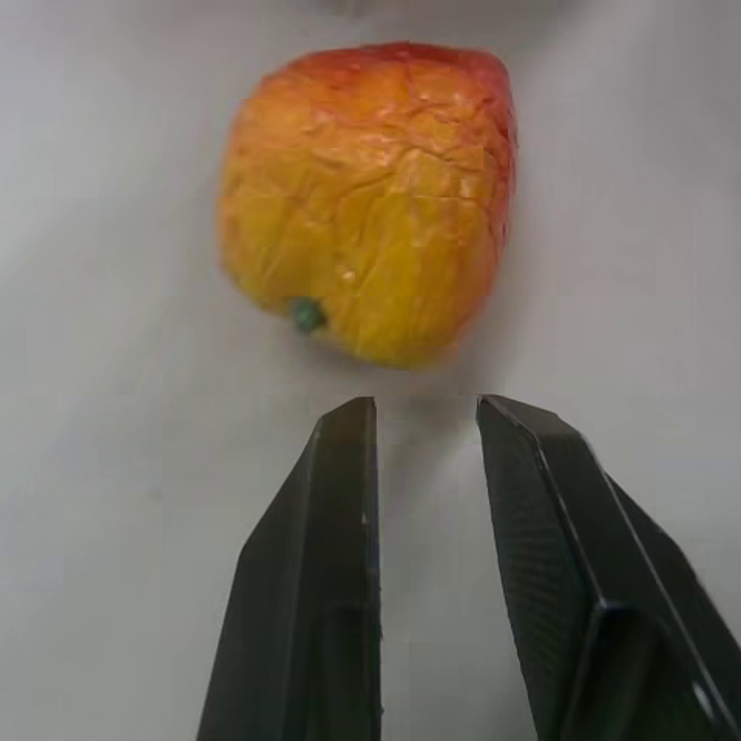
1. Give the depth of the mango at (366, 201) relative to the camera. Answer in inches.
Approx. 3.6in
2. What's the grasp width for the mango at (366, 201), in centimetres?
Approx. 4.9cm
